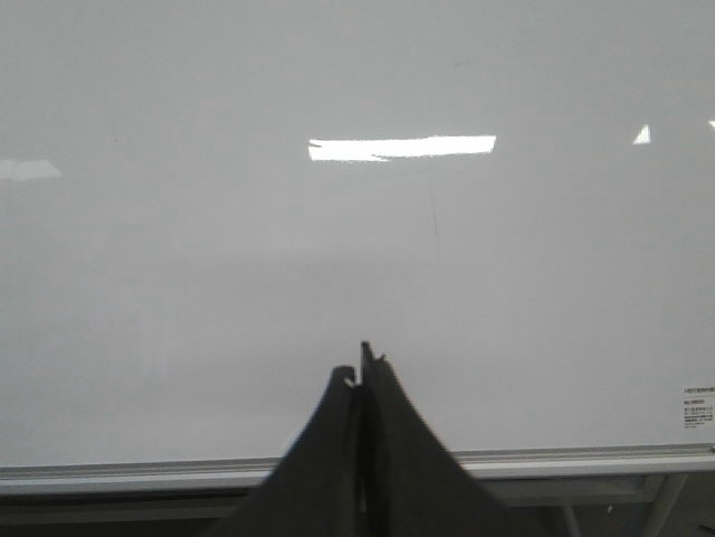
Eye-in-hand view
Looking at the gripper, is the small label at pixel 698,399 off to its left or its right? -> right
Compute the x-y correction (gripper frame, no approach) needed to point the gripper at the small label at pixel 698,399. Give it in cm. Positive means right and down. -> [22.1, 14.5]
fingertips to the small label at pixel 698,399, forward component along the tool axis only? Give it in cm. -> 21.0
